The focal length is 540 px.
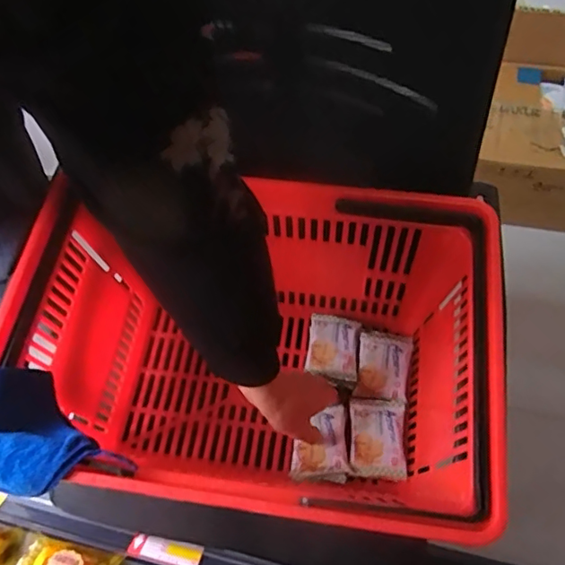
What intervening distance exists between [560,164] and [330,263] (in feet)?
2.168

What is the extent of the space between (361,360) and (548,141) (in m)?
0.683

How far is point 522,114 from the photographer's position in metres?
1.077

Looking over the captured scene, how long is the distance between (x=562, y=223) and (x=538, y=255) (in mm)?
110

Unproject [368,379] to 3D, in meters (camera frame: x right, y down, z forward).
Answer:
(0.109, 0.123, 0.683)

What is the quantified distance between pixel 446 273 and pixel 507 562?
2.098 feet

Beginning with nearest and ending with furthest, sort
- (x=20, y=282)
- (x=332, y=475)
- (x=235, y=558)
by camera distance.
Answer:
(x=20, y=282) → (x=332, y=475) → (x=235, y=558)

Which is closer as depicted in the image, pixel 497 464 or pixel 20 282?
pixel 497 464

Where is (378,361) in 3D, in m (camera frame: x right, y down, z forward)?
(0.123, 0.101, 0.684)

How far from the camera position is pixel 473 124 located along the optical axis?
56.7cm

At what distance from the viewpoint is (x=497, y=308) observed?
19.65 inches

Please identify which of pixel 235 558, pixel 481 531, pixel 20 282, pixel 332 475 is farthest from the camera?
pixel 235 558

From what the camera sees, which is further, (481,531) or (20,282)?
(20,282)

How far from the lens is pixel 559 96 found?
44.78 inches

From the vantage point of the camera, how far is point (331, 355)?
69.4 cm

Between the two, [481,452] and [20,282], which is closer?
[481,452]

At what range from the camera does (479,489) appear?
0.452m

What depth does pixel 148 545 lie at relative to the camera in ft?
2.295

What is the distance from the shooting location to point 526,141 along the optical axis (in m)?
1.065

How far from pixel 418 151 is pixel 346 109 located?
0.104 metres

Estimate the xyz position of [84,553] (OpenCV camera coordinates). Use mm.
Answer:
(-245, 336, 673)

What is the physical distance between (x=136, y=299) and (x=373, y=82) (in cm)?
41.7

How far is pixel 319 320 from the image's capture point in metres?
0.723
